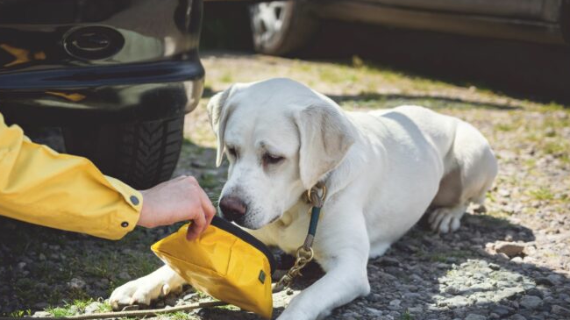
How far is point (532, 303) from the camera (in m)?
3.00
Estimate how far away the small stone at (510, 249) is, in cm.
363.7
